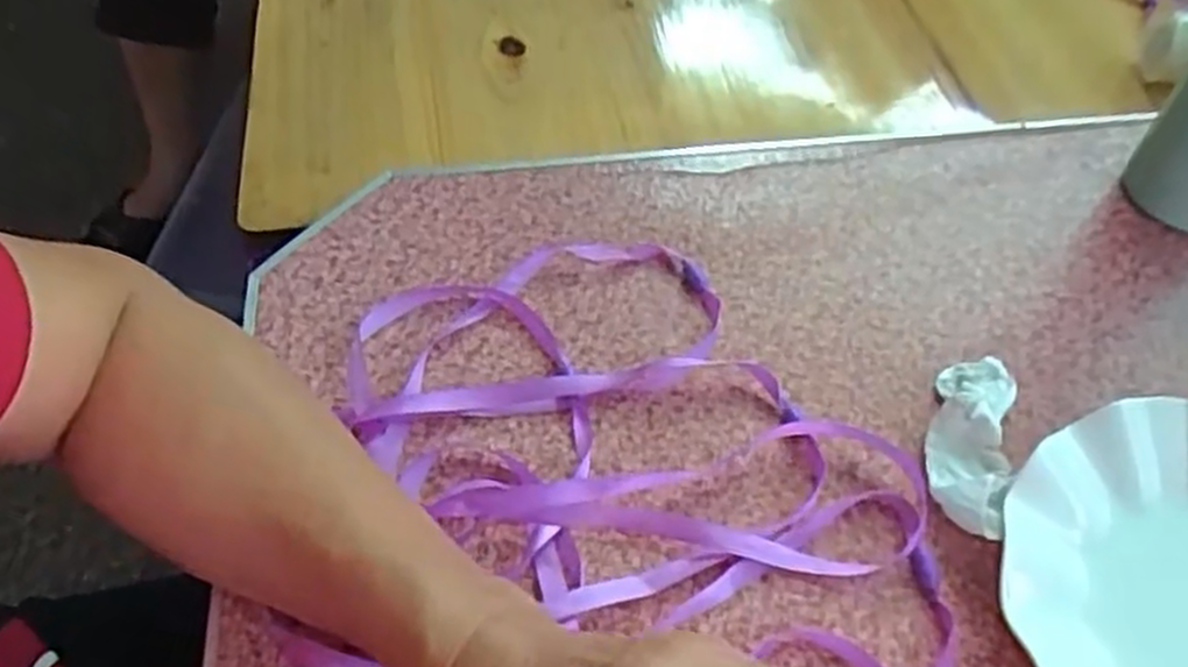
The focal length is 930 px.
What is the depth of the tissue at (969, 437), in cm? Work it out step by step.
Edge pixels: (986, 356), (978, 538)
Actual size ≈ 8.2 cm
Apparent size = √((986 − 978)² + (538 − 356)²) = 182 px
Depth = focal length × actual size / apparent size = 930 × 8.2 / 182 = 41.9 cm
